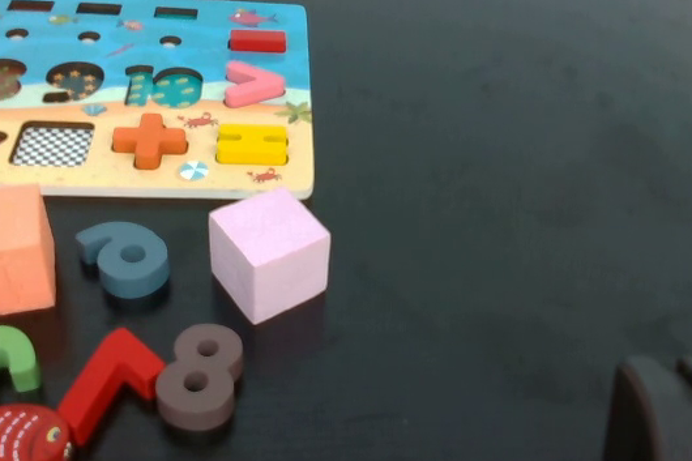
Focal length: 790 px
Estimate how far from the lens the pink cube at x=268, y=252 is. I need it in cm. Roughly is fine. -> 26 cm
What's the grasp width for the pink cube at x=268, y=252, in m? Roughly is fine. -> 0.04 m
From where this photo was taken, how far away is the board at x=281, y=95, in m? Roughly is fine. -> 0.37 m
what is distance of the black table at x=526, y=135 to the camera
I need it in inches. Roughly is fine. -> 15 in
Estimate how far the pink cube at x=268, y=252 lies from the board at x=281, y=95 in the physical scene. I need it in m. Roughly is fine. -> 0.13 m
